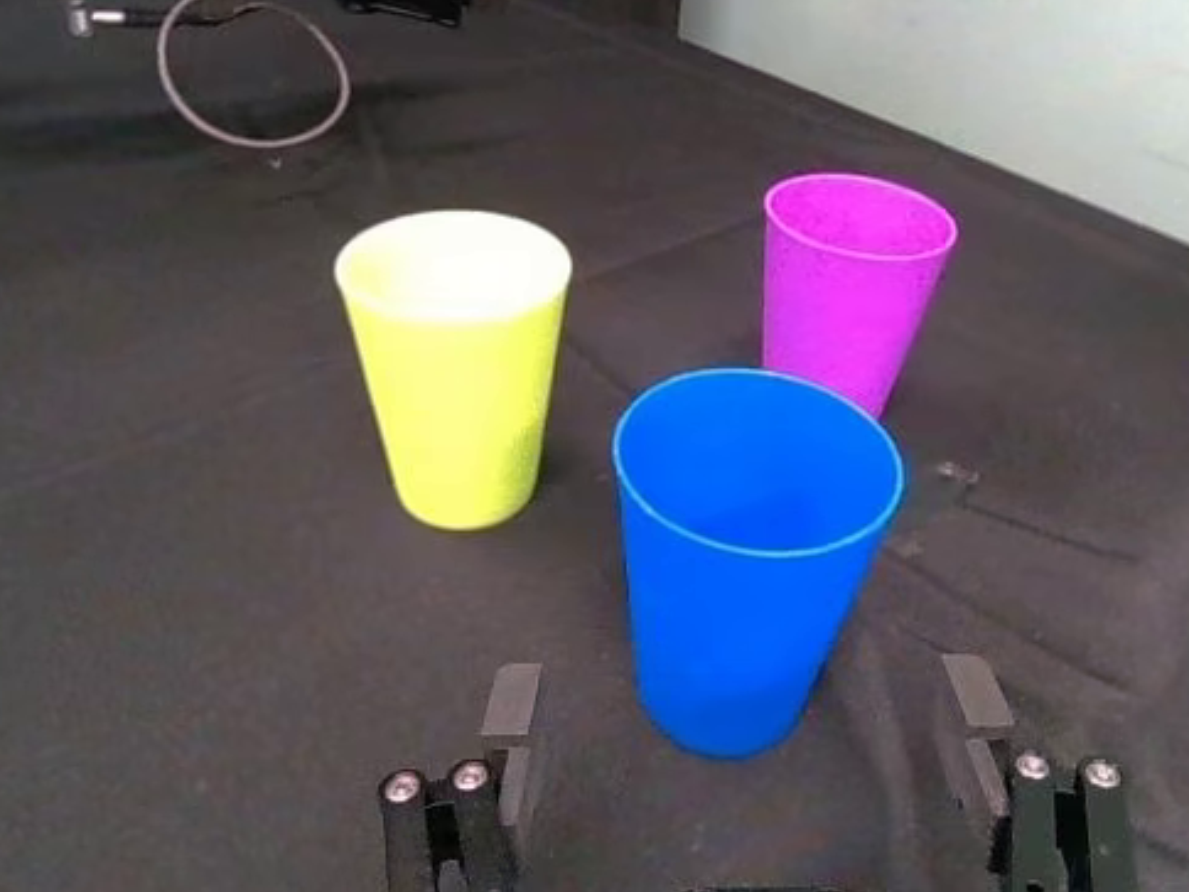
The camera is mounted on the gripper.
A gripper closing on the blue cup needs an opening of about 0.056 m.
Along its longest axis, the blue cup measures 0.091 m.
The depth of the blue cup is 0.256 m.
